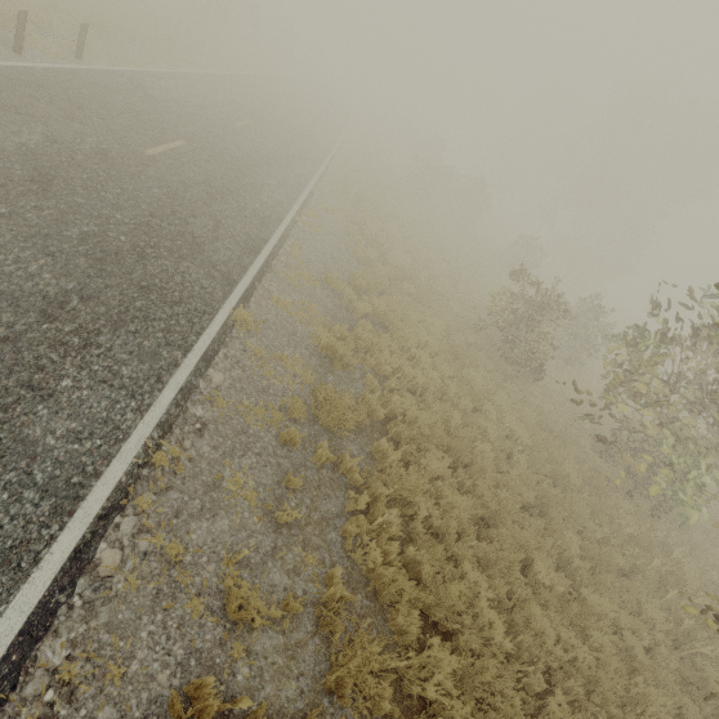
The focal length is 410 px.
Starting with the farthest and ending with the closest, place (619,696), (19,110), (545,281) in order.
(545,281), (19,110), (619,696)

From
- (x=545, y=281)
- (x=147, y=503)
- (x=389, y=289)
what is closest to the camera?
(x=147, y=503)

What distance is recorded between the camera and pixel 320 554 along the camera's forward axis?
535 centimetres

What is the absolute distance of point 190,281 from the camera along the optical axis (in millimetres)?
7351

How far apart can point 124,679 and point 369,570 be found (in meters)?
2.99

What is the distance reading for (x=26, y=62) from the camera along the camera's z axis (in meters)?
9.76

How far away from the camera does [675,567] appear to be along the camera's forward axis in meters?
10.2

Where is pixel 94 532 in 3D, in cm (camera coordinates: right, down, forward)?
(-258, 168, 394)

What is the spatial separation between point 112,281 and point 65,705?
16.9 ft

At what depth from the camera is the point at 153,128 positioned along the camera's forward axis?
1107cm

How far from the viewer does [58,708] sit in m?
3.06

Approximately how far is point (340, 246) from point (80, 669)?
12330mm

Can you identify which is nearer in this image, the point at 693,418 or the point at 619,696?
the point at 619,696

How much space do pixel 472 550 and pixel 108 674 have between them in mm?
5198

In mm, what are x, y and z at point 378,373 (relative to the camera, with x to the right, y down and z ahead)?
(410, 295, 9461)

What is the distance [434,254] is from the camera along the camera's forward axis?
18709 mm

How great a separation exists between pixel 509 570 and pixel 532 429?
18.6ft

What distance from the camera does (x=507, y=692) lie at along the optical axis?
16.7 ft

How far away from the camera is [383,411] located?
811cm

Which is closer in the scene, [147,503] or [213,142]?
[147,503]

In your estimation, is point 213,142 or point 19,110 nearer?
point 19,110

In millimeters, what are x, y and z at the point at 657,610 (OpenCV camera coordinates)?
(6221, 5229, 9066)
